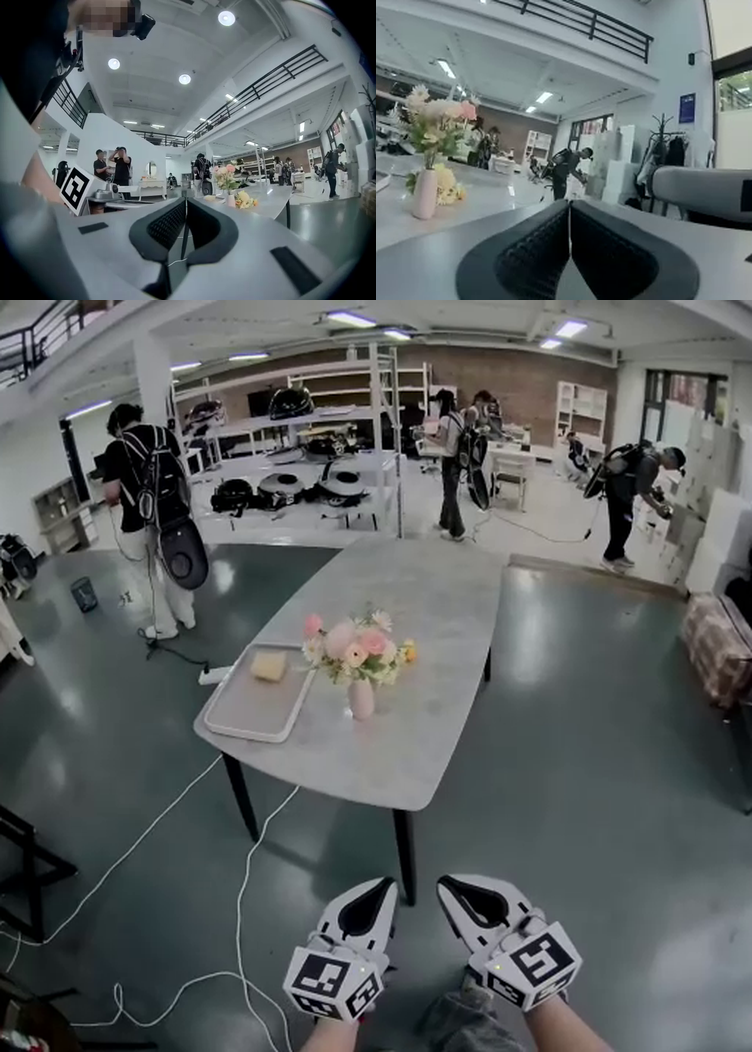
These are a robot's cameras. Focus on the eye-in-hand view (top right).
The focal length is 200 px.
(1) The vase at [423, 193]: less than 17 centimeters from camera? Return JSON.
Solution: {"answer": false}
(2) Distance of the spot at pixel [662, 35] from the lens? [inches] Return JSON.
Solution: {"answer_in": 116.7}
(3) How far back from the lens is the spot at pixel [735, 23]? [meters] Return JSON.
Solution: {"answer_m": 1.970}
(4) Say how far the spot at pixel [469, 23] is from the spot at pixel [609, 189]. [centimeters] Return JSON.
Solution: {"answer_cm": 329.1}
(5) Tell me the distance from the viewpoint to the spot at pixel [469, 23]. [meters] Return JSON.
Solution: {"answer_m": 2.107}
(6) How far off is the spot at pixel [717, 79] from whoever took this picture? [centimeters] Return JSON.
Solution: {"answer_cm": 228.5}
